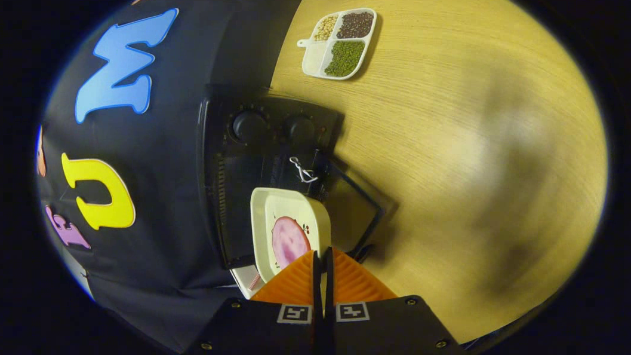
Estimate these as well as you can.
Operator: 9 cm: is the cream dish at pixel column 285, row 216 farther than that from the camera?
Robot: Yes
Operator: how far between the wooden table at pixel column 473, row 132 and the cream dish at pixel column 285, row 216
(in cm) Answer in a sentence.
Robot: The actual distance between the wooden table at pixel column 473, row 132 and the cream dish at pixel column 285, row 216 is close to 21.7 cm.
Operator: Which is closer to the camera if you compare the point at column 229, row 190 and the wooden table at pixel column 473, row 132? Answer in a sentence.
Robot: Between the point at column 229, row 190 and the wooden table at pixel column 473, row 132, the one closer to the camera is the wooden table at pixel column 473, row 132.
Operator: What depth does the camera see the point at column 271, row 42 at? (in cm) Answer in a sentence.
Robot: The z-distance from the camera to the point at column 271, row 42 is 37.6 cm.
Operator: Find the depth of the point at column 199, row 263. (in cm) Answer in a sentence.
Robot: The camera sees the point at column 199, row 263 at a depth of 60.0 cm.
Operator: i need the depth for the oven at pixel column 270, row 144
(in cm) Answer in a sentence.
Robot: From the lens, the oven at pixel column 270, row 144 is about 22.7 cm away.
